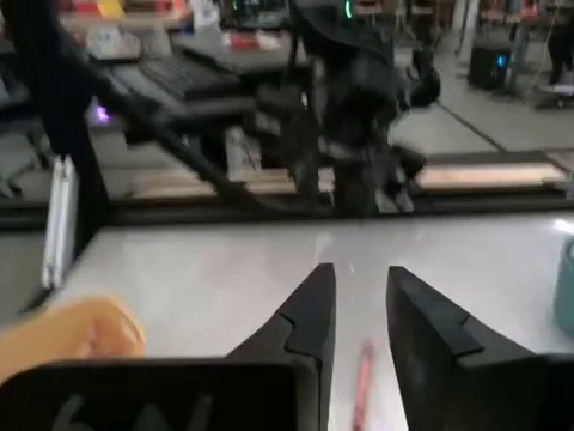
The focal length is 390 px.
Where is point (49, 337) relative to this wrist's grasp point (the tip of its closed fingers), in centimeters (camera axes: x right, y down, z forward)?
(-21.9, 8.3, 23.5)

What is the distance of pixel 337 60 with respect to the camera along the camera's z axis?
0.422 metres

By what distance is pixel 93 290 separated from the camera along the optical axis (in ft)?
1.506

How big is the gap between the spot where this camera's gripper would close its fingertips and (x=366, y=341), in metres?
0.288

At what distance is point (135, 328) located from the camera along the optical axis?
36.4 cm

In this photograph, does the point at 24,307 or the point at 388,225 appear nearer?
the point at 24,307

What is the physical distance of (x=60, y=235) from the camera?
19.53 inches

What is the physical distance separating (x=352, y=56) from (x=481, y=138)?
3078mm

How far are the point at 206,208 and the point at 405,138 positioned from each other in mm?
2781

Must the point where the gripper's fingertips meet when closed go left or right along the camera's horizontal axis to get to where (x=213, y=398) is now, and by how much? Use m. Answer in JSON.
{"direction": "left", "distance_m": 0.028}

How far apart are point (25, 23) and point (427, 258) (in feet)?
1.693

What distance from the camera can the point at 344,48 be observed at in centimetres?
41.3

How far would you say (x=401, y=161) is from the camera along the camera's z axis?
1.566 ft

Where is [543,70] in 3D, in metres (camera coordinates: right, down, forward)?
(2.696, -1.531, 3.825)

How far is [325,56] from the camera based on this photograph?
1.389 feet

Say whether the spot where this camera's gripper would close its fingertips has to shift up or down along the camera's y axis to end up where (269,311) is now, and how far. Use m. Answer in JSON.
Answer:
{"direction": "down", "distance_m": 0.083}

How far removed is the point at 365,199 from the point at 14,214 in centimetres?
50.3

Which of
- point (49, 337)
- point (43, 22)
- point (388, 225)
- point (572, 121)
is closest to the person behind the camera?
point (49, 337)

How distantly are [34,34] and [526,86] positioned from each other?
15.546 ft

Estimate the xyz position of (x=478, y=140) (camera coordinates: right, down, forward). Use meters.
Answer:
(1.544, -0.602, 2.988)

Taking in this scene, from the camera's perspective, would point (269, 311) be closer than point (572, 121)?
Yes

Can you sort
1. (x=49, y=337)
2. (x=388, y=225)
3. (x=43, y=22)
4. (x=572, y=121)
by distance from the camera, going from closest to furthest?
(x=49, y=337), (x=43, y=22), (x=388, y=225), (x=572, y=121)

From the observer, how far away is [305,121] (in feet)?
1.420

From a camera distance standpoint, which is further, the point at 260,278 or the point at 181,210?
the point at 181,210

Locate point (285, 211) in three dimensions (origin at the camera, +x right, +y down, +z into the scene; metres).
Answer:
(-0.001, -0.006, 0.553)

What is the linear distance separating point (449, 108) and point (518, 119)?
0.657 meters

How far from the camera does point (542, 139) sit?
2961 mm
